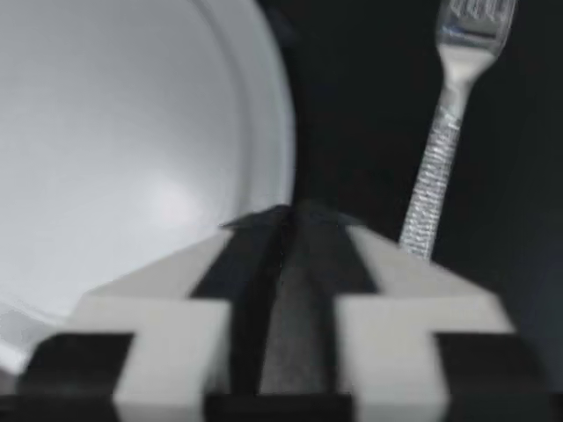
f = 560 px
What is the depth value of the spot at pixel (64,182)? Reply in plain English. In camera coordinates, the spot at pixel (64,182) has a depth of 31 centimeters.
Give the depth of the spot at pixel (360,40) relative to the camera. Reply in plain English. As far as I can tell, the spot at pixel (360,40) is 25 centimeters from the camera.
How far is the plate at (265,105) from where the picture was taken? Reply in plain English. The range from the camera to the plate at (265,105) is 26 centimeters.
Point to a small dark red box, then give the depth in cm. The camera can't see the small dark red box from here.
Find a handle and give the pixel. (435,168)
